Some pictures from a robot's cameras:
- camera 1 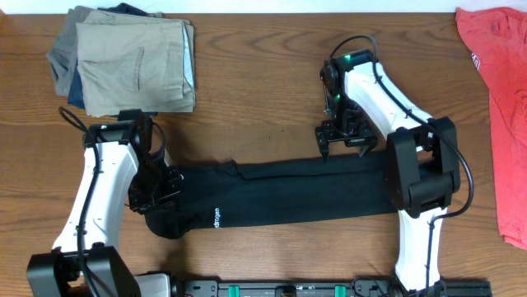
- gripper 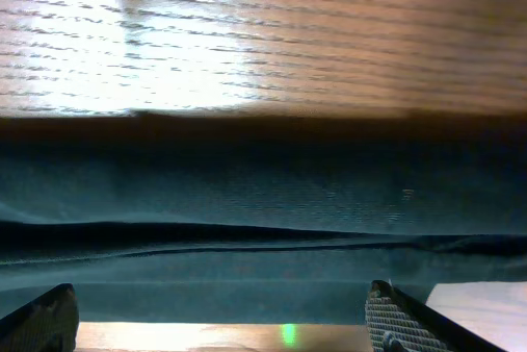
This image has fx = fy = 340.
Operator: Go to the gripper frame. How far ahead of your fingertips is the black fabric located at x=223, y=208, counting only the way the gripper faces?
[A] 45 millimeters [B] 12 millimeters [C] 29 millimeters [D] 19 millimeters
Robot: C
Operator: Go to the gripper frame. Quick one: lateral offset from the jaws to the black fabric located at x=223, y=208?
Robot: right by 1 millimeter
